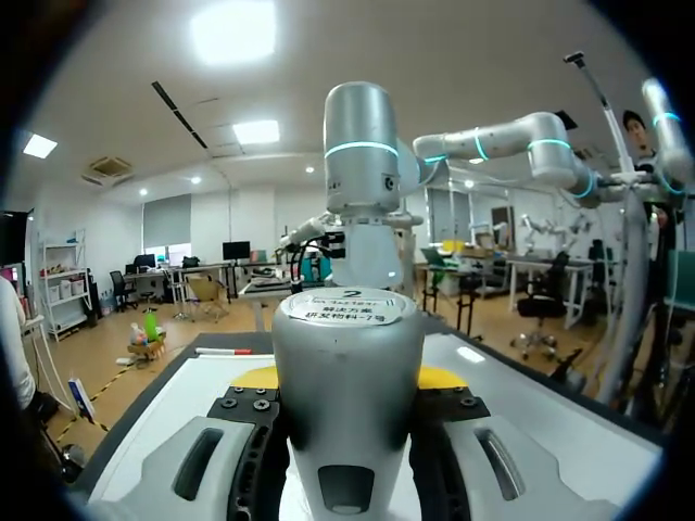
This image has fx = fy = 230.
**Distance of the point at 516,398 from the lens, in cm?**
22.7 centimetres

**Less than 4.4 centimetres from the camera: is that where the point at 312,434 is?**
Nope

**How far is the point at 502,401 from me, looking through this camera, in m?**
0.234 metres

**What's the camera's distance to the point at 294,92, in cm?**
186.3 centimetres

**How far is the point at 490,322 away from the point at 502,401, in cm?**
277.3 centimetres

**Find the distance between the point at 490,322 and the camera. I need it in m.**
2.494 metres

